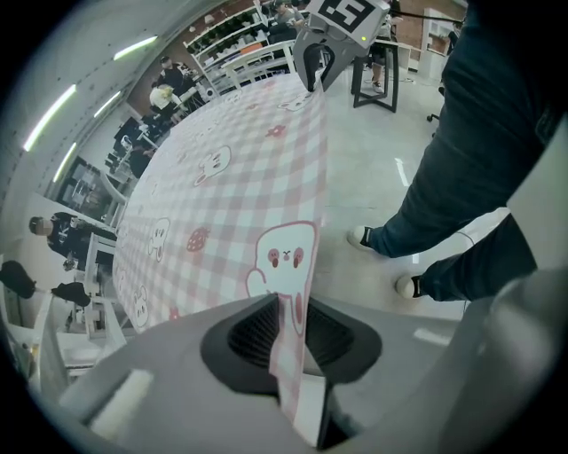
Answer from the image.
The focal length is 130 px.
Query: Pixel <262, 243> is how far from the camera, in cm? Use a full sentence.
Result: From where the picture was taken, pixel <262, 243> is about 13.1 centimetres away.
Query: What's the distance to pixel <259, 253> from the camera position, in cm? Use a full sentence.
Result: The z-distance from the camera to pixel <259, 253> is 12.9 centimetres.
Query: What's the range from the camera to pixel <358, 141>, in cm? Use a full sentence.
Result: Along the camera's viewing axis, pixel <358, 141> is 94.5 centimetres out.
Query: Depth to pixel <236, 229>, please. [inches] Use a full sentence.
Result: The camera is separated from pixel <236, 229> by 5.8 inches.
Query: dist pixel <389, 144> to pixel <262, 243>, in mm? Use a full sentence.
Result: Taking depth into account, pixel <389, 144> and pixel <262, 243> are 1344 millimetres apart.
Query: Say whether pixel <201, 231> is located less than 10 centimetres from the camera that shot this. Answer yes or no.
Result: no
